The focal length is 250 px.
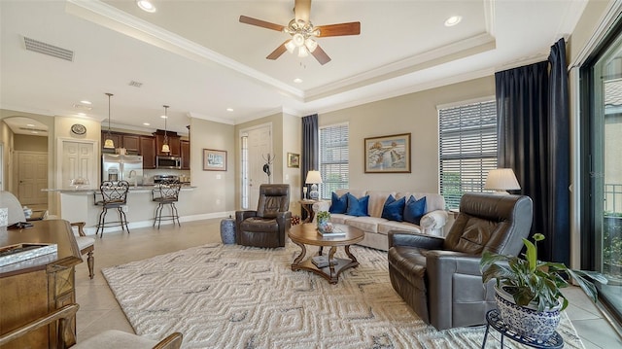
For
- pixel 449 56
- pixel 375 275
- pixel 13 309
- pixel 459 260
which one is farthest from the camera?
pixel 449 56

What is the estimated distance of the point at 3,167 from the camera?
6.32 m

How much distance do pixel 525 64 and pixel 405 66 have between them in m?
1.50

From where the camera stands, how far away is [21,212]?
7.20 ft

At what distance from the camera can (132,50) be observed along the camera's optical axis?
3104 millimetres

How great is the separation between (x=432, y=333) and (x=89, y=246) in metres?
3.45

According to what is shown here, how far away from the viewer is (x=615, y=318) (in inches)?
76.3

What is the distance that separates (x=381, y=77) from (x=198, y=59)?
283 cm

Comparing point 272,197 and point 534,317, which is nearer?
point 534,317

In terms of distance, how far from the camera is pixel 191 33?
3080 mm

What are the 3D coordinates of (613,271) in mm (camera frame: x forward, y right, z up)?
(2096, 2564, -823)

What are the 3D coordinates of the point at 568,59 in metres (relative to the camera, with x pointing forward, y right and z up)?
(2.72, 2.82, 1.26)

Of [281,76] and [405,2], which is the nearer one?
[405,2]

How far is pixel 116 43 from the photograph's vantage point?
9.62 ft

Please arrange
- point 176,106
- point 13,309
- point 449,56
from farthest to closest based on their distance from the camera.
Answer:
1. point 176,106
2. point 449,56
3. point 13,309

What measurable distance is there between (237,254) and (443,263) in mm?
2786

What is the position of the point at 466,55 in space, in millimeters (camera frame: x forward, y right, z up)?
(3270, 2061, 1567)

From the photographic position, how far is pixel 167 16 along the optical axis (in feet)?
8.95

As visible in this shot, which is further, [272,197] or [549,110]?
[272,197]

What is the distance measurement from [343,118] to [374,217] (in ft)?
7.67

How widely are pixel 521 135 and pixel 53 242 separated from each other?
185 inches

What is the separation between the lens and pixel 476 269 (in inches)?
70.4

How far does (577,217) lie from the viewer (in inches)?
100
